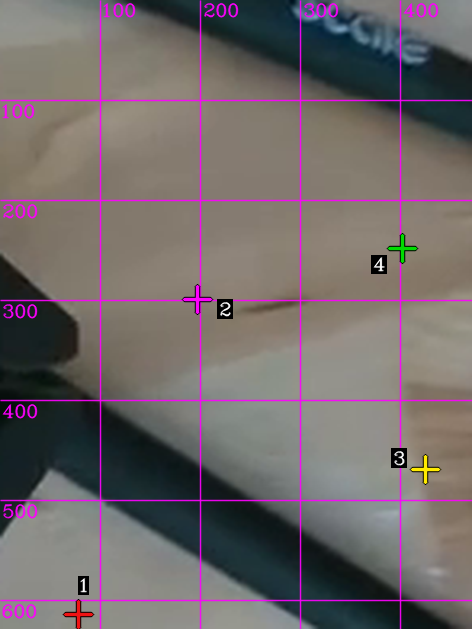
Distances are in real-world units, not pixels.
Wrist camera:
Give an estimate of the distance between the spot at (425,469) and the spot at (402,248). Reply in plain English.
approx 0.030 m
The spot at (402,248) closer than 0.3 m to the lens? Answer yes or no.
Yes
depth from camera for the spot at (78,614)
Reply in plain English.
It's 0.131 m away.
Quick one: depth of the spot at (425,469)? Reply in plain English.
0.144 m or so.
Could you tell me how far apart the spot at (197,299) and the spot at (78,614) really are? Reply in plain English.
roughly 0.042 m
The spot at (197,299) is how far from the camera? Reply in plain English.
The camera is 0.132 m from the spot at (197,299).
